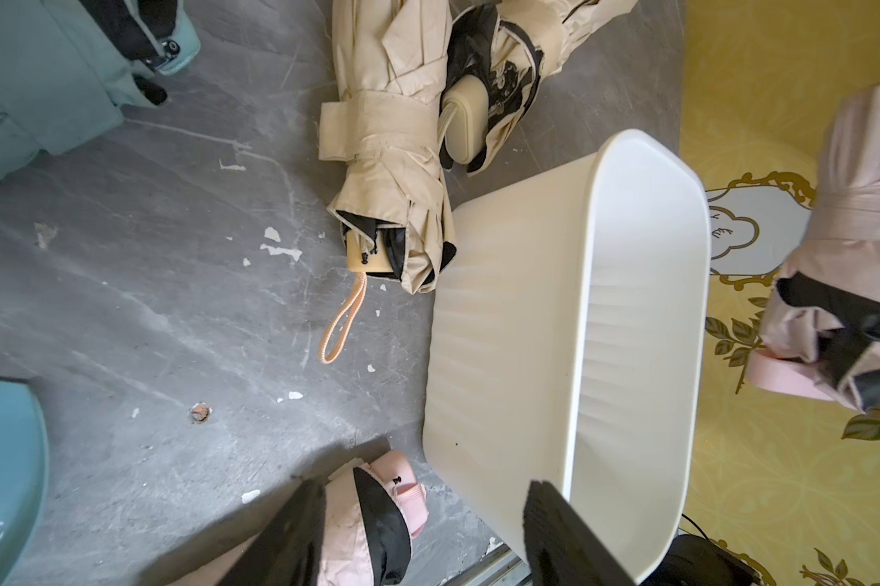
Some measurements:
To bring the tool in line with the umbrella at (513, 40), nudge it right.
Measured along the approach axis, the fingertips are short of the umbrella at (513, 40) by 9.0 in.
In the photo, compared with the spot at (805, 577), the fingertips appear higher.
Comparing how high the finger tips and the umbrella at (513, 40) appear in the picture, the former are lower.
